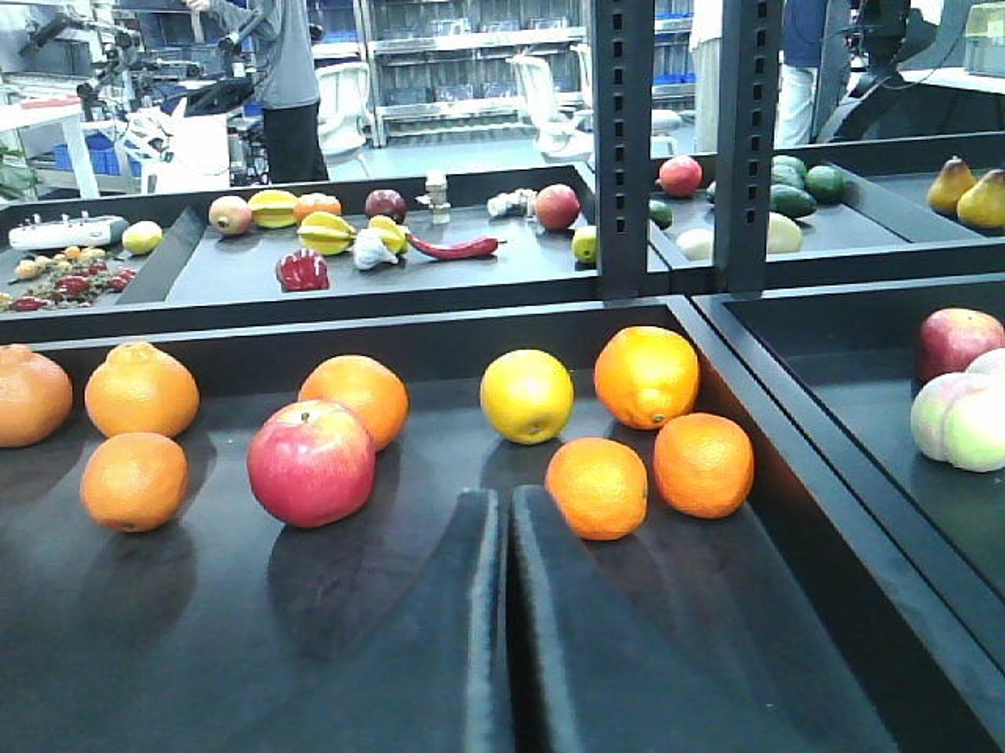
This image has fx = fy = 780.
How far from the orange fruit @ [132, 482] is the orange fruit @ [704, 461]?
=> Around 0.420 m
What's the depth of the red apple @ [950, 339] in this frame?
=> Around 0.722 m
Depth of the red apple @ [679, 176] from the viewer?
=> Around 1.493 m
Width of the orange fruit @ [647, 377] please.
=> Around 0.092 m
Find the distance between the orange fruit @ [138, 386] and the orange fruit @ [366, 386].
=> Around 0.217 m
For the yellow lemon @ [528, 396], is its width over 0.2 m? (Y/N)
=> N
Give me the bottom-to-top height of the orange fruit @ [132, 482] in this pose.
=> Around 0.071 m
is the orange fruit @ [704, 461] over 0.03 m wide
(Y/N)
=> Y
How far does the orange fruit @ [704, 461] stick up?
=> Around 0.068 m
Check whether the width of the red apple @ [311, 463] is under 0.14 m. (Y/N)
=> Y
